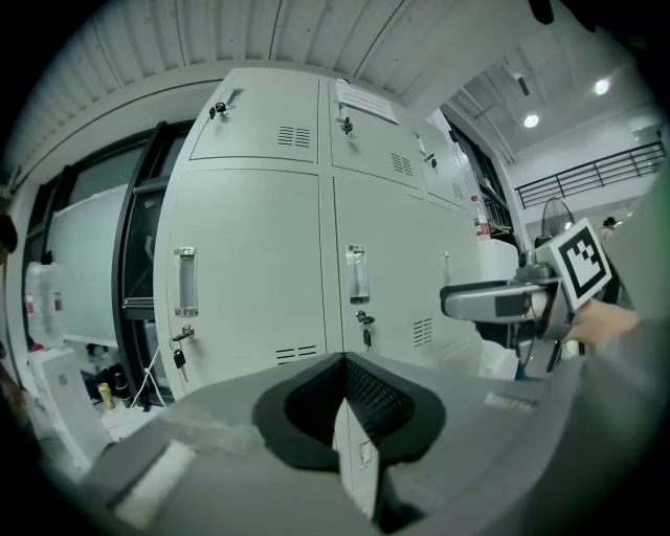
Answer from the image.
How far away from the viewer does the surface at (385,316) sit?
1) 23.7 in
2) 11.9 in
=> 2
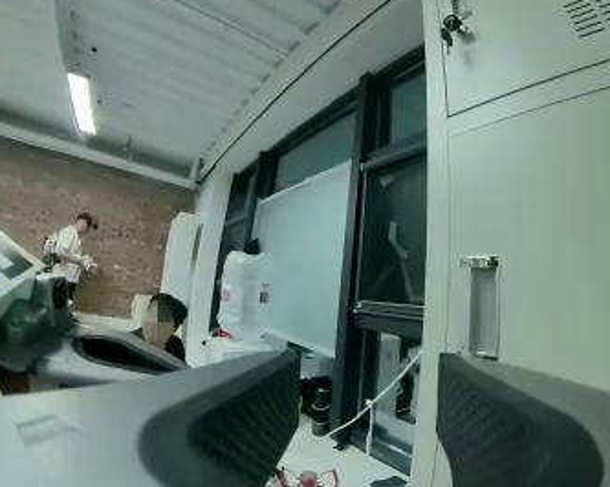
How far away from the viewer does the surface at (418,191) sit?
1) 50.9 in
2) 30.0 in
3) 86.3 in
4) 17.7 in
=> 1
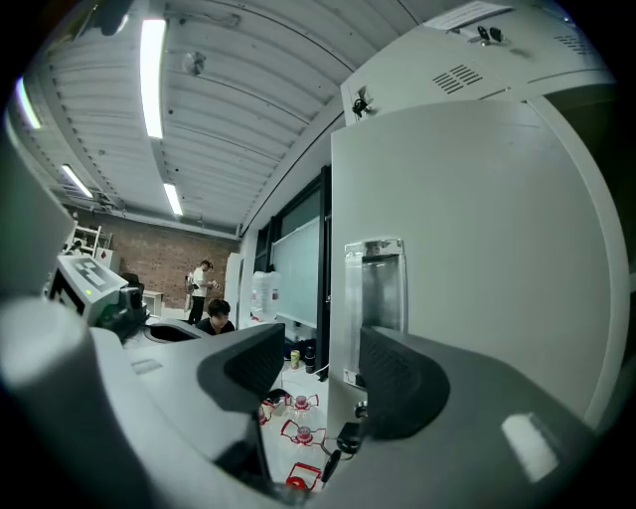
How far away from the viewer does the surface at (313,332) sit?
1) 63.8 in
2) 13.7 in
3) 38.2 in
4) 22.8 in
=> 1
